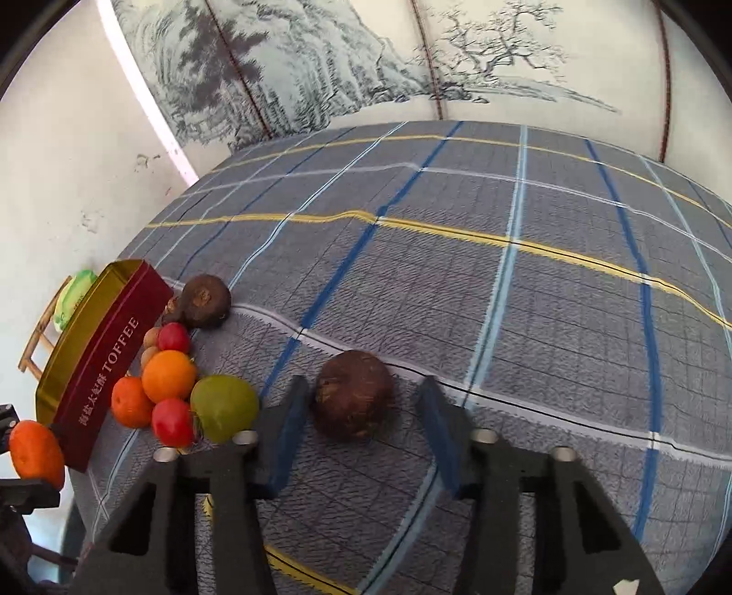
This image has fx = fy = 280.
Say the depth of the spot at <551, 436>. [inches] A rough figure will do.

Somewhere near 4 in.

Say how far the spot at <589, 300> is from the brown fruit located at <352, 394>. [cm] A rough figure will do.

Roughly 14 cm in a straight line.

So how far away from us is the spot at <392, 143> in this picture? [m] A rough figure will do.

That's 0.34 m.

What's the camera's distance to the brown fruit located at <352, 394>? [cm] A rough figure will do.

10 cm or so.

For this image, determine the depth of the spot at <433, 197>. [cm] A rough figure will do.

23 cm from the camera.

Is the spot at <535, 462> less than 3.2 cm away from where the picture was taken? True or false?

False

